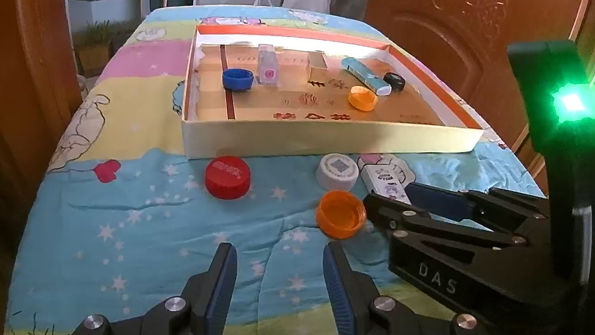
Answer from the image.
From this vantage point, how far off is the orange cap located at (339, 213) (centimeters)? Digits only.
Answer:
17.3
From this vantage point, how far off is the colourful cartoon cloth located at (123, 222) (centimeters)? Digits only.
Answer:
14.8
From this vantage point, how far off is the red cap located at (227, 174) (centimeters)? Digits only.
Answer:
17.6
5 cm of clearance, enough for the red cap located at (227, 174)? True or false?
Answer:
True
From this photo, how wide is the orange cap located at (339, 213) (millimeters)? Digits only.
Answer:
30
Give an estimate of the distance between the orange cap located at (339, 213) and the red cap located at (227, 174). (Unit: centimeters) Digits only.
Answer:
7.4
